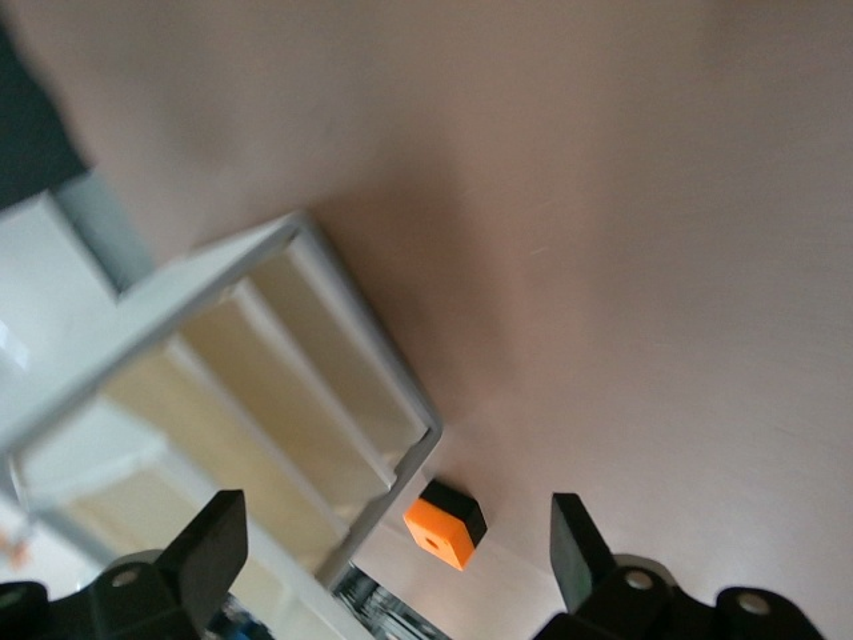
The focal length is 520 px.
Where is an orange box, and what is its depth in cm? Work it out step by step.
Pixel: (443, 522)
Edge pixels: (413, 501), (478, 542)
Size in pixels = √((478 - 413)² + (542 - 501)²) = 77 px
Real size ≈ 9.8 cm
Distance = focal length · real size / size in pixels = 520 · 9.8 / 77 = 66.2 cm
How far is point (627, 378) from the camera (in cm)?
35.3
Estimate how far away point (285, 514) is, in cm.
47.3
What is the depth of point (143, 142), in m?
0.557
